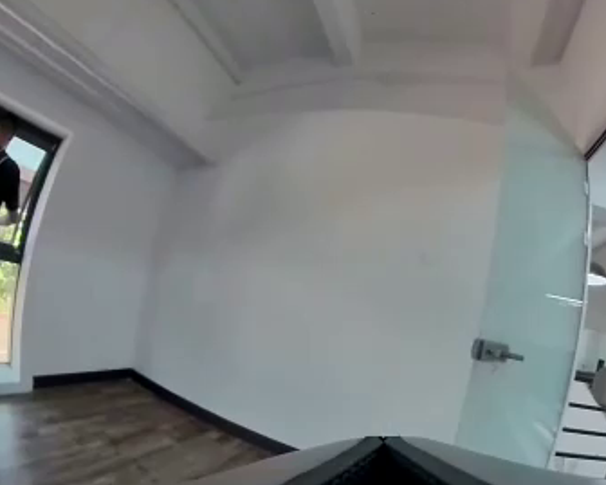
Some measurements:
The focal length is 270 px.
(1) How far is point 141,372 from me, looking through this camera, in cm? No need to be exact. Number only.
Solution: 220
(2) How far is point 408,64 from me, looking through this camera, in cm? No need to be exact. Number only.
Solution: 210
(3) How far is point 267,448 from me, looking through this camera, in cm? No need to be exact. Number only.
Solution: 153
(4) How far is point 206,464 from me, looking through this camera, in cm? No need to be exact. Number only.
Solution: 128
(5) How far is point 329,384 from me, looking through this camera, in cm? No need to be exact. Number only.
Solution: 149
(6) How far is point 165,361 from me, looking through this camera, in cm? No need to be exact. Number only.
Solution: 210
